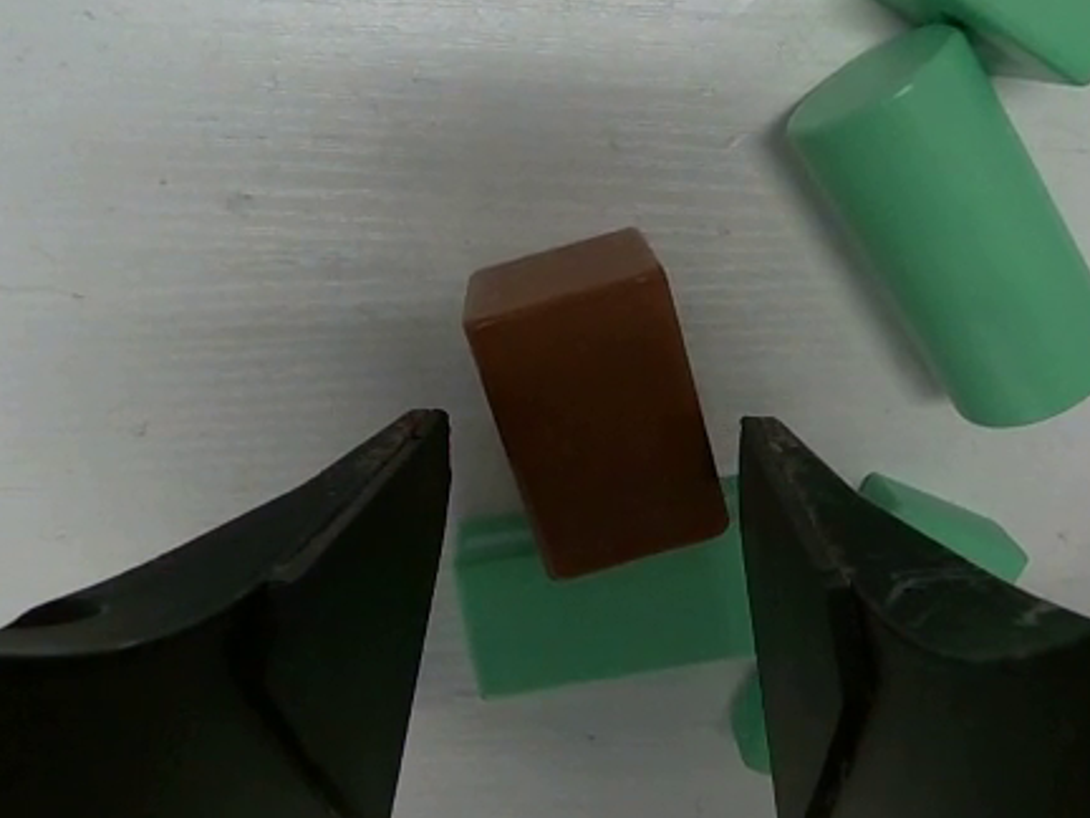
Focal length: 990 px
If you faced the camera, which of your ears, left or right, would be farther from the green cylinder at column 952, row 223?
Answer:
Right
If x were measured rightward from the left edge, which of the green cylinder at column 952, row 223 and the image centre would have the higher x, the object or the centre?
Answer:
The object
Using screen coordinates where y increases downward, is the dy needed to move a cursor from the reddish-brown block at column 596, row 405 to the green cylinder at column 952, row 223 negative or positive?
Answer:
Negative
